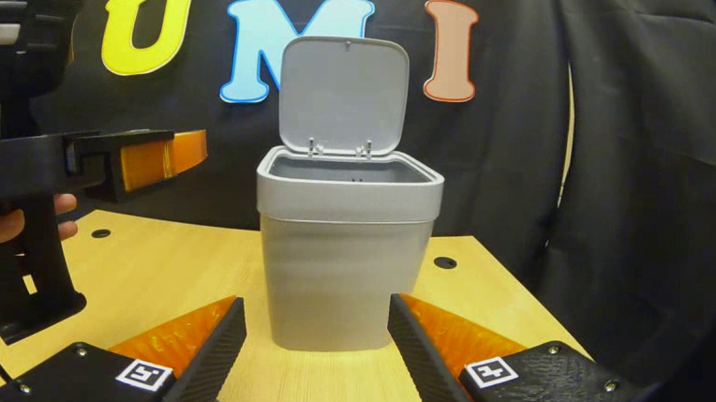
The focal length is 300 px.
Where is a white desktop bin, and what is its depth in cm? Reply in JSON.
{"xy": [348, 194], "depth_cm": 27.4}
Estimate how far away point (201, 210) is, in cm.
72.6
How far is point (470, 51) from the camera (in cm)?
61.6
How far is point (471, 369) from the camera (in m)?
0.063
